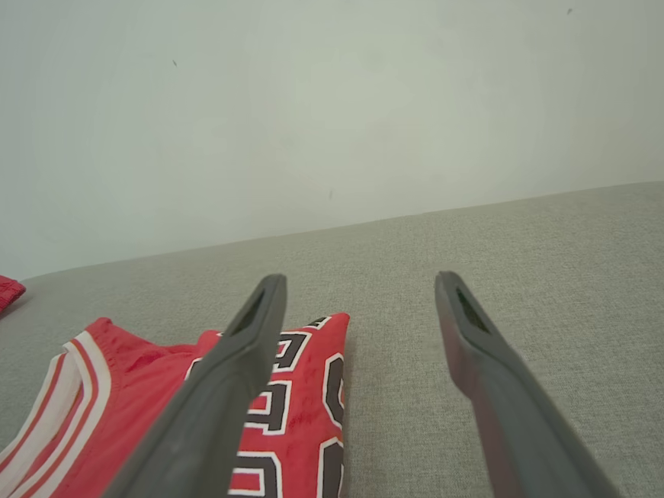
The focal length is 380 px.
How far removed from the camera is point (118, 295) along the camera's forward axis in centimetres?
44.6

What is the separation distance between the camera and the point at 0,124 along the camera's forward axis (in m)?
0.71

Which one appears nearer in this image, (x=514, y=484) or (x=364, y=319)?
(x=514, y=484)

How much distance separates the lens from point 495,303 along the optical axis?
0.27m

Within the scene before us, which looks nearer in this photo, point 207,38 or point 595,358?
point 595,358

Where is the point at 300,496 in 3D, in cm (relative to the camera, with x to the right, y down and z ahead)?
(-1.4, 11.1, 16.2)

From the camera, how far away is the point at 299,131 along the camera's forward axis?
619mm

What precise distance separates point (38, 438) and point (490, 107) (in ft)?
2.02

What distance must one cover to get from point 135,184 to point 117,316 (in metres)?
0.39

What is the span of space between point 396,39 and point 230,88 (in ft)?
0.86

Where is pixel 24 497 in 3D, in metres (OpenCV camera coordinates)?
(-0.159, 0.128, 0.194)

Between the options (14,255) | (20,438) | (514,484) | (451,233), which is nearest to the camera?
(514,484)

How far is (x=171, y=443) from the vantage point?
0.06 metres

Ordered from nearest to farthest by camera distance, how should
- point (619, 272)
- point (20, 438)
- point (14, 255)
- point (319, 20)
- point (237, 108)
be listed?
1. point (20, 438)
2. point (619, 272)
3. point (319, 20)
4. point (237, 108)
5. point (14, 255)

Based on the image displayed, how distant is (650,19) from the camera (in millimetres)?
466

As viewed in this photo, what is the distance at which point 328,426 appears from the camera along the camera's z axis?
0.19 meters

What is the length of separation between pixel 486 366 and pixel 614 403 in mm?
168

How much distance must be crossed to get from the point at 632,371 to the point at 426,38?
0.50 meters

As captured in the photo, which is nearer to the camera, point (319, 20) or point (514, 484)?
point (514, 484)

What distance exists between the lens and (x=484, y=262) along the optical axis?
0.32 meters

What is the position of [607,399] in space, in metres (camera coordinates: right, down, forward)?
(0.150, 0.082, 0.182)

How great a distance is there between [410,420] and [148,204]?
0.67 meters

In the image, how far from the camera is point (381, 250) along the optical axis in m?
0.39
